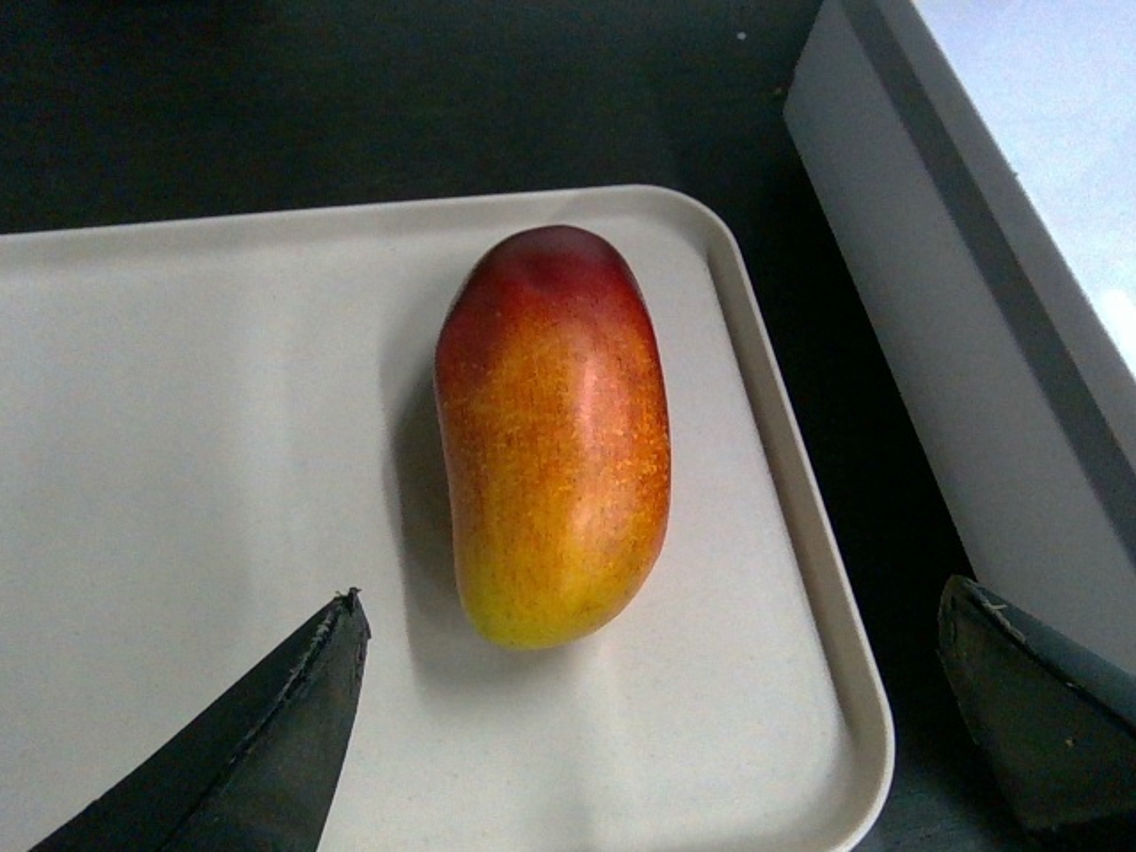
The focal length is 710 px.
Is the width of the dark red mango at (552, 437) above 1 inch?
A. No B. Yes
B

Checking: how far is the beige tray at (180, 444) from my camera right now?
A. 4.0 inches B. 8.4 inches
B

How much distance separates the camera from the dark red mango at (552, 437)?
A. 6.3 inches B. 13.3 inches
A

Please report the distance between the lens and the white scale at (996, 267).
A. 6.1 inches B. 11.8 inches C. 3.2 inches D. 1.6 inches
A

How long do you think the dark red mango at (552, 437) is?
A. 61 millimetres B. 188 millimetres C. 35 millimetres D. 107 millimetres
D

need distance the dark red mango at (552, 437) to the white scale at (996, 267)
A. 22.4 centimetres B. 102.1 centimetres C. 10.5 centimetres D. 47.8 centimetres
C

